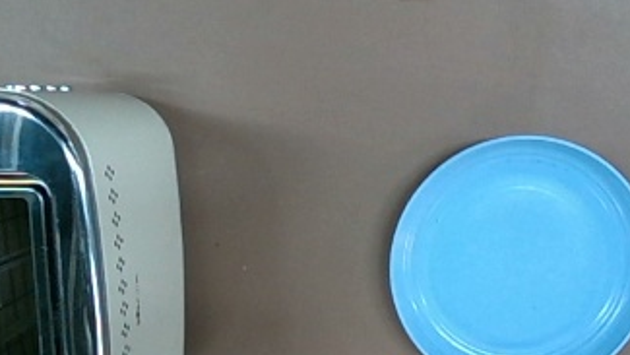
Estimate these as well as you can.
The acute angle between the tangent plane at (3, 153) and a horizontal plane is 2 degrees.
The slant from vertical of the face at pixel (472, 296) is 89 degrees.
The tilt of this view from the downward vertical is 8 degrees.
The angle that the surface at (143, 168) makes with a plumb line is 0 degrees.
